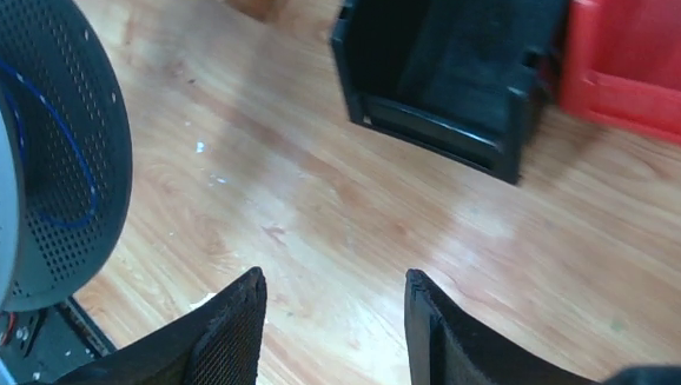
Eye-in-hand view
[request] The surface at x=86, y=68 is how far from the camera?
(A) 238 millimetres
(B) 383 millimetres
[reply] (A) 238 millimetres
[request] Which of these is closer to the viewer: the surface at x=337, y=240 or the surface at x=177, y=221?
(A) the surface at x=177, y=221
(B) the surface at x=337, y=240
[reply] (B) the surface at x=337, y=240
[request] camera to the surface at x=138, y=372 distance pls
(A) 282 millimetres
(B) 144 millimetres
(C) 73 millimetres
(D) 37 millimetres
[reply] (C) 73 millimetres
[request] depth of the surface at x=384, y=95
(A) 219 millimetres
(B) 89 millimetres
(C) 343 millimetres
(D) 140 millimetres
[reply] (C) 343 millimetres
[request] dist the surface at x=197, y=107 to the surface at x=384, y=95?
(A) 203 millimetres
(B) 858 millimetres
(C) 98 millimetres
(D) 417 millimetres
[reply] (A) 203 millimetres
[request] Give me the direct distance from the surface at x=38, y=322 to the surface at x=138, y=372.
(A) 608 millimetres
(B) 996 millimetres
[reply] (A) 608 millimetres
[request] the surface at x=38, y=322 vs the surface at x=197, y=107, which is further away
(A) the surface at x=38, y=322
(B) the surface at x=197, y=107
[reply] (A) the surface at x=38, y=322
